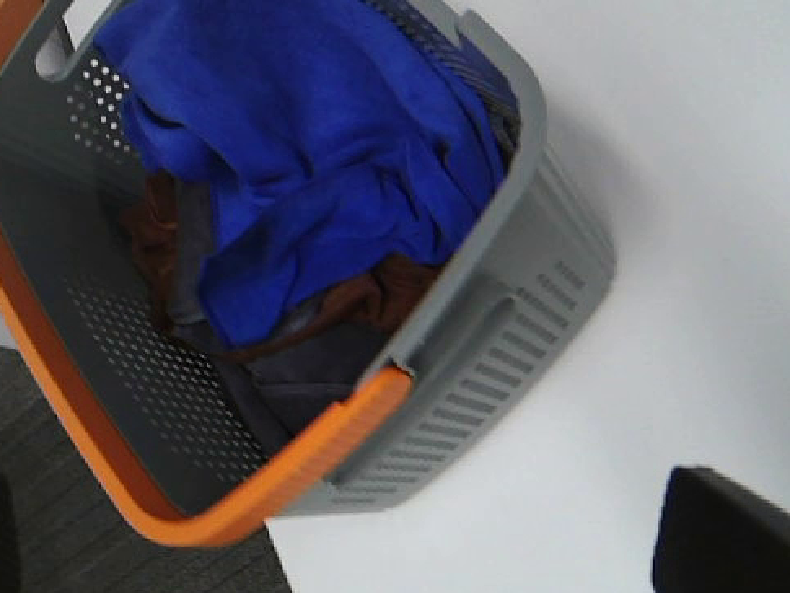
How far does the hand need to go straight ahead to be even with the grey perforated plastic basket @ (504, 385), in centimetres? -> 28.9 cm more.
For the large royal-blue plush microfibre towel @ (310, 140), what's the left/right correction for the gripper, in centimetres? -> Best guess: 1.1 cm to the left.
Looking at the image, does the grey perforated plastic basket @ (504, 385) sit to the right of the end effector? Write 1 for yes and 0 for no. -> 1
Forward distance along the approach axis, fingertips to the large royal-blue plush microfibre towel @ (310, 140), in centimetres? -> The large royal-blue plush microfibre towel @ (310, 140): 42.1 cm.
